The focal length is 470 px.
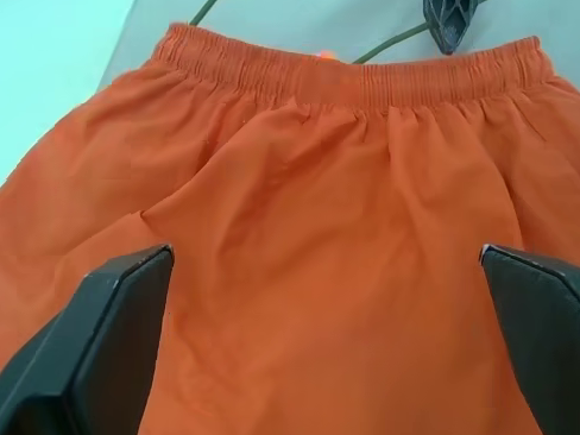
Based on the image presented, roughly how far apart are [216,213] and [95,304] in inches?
6.62

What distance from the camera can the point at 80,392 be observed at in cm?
5.9

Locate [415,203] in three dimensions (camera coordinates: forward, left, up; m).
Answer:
(0.228, -0.060, 0.007)

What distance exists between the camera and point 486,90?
25.5 centimetres

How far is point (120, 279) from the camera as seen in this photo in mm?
76

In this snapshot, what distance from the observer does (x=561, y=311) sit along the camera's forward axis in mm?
76

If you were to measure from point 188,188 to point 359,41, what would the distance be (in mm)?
173

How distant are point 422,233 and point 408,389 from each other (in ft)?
0.235

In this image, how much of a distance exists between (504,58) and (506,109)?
34 mm

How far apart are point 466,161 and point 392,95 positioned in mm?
60

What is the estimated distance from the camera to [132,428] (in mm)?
75

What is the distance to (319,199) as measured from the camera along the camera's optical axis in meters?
0.243

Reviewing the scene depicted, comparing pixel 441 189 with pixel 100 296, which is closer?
pixel 100 296

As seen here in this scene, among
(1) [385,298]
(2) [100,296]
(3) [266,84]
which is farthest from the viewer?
(3) [266,84]

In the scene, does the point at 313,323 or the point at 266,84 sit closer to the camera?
the point at 313,323

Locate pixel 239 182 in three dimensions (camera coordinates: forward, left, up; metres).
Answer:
(0.240, 0.026, 0.018)

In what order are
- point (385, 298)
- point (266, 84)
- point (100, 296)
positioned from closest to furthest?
point (100, 296), point (385, 298), point (266, 84)

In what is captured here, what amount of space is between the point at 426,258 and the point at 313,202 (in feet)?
0.206

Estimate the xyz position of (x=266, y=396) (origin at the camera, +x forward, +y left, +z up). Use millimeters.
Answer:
(199, 10, -77)

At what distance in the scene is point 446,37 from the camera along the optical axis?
289 mm

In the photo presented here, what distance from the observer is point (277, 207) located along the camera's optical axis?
242 millimetres

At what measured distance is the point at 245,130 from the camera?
0.833 feet
